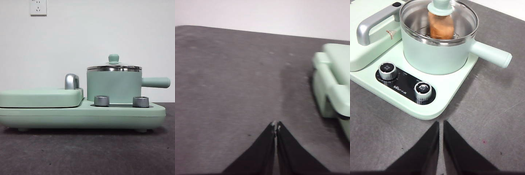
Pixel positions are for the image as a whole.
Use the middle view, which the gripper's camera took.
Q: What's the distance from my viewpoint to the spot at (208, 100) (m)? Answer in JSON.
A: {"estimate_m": 0.322}
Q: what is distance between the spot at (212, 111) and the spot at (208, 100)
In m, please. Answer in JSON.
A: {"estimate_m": 0.032}
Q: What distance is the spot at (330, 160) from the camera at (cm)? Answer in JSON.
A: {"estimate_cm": 22.9}
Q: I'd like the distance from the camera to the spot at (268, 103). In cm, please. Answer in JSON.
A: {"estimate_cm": 32.4}
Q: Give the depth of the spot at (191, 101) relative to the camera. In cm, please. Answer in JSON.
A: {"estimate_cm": 31.7}
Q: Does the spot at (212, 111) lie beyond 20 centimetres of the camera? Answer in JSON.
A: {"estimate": true}
